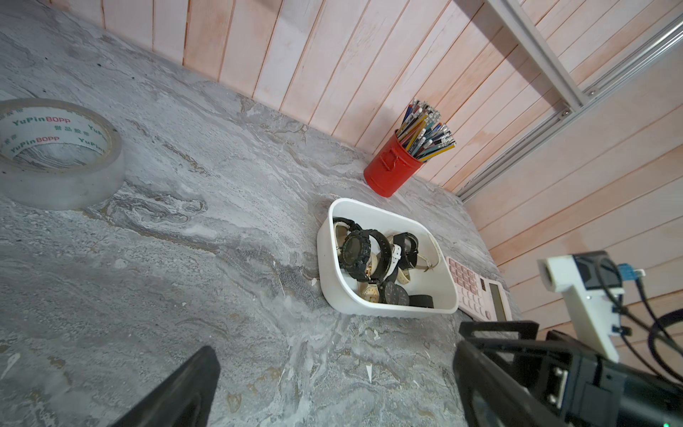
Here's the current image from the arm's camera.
the pencil pot width estimate: 107 mm
further back: the calculator or the tape roll at <74, 156>: the calculator
the storage box at <432, 282> distance from the tape roll at <74, 156>: 522 mm
